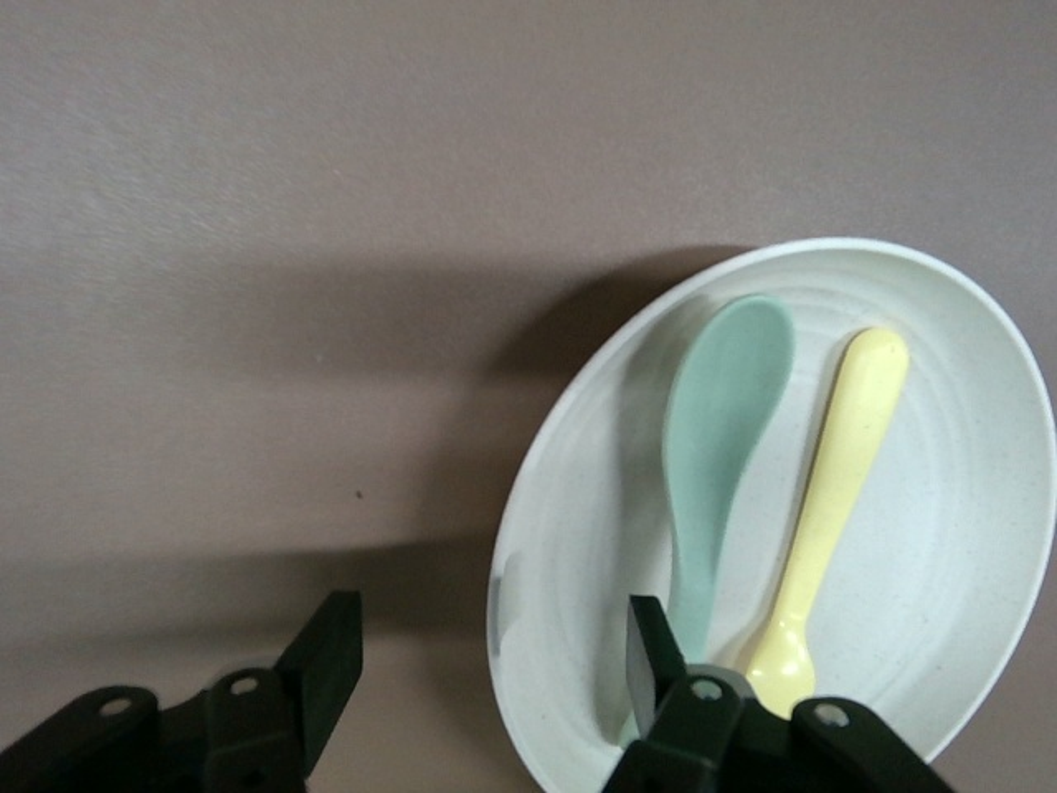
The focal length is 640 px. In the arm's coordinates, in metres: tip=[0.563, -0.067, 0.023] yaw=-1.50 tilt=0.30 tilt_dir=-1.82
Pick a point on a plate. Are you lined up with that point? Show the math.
Plate: pixel (927, 598)
Going straight down, the gripper lands at: (479, 613)
Gap right in the image ≈ 0.173 m
Gap up in the image ≈ -0.027 m, after correcting for the viewing angle (in raw pixels, the point is above the landing spot)
Image right, in the arm's axes = (cos(yaw), sin(yaw)) = (cos(-1.50), sin(-1.50)) = (0.071, -0.997)
Image up, in the arm's axes = (-sin(yaw), cos(yaw)) = (0.997, 0.071)
Move = gap right · image right + gap up · image up = 0.173 · (0.071, -0.997) + (-0.027) · (0.997, 0.071) = (-0.015, -0.174) m
Target = tip + move = (0.563, -0.067) + (-0.015, -0.174) = (0.548, -0.241) m
Length of the move = √((-0.015)² + (-0.174)²) = 0.175 m
Lined up (within 0.02 m)? 0.175 ≥ 0.02, so no
